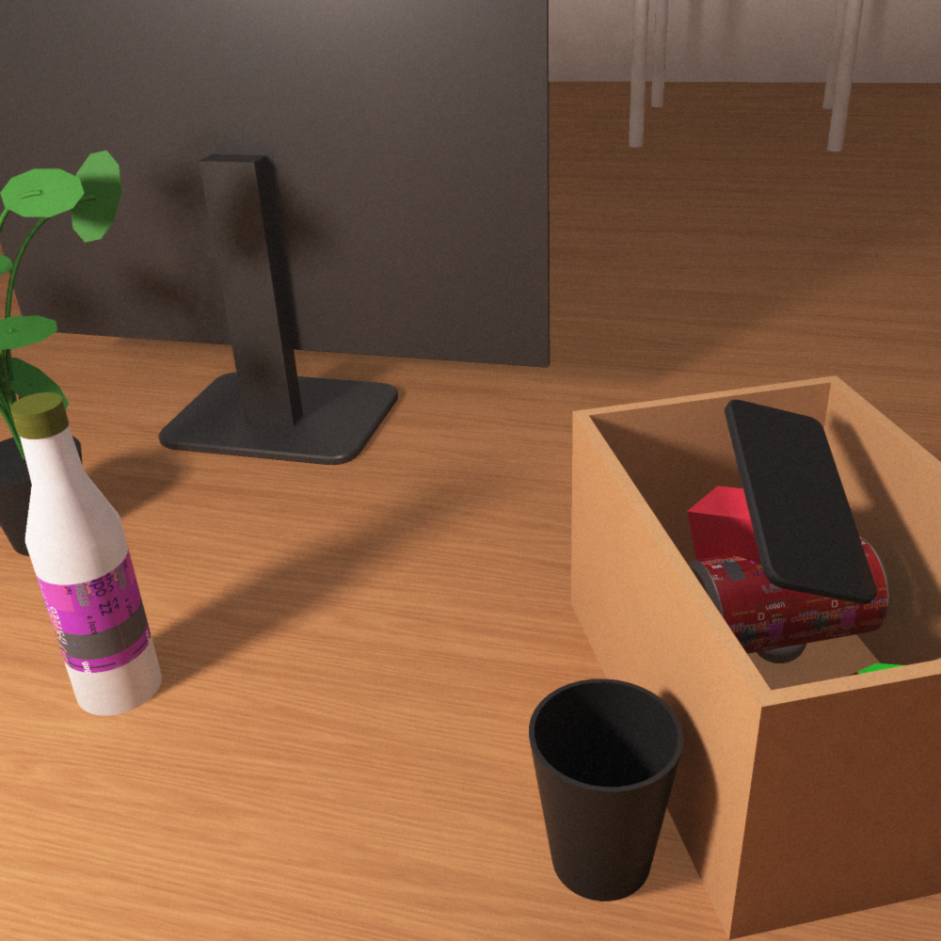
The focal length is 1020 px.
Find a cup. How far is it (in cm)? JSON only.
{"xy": [604, 753], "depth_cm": 59.6}
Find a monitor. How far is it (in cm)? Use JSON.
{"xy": [289, 193], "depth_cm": 95.3}
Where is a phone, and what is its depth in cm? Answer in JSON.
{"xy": [798, 503], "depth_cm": 63.1}
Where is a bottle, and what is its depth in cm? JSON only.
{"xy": [84, 567], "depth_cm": 65.4}
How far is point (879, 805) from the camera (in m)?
0.516
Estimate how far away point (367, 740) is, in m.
0.685
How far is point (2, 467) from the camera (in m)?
0.861
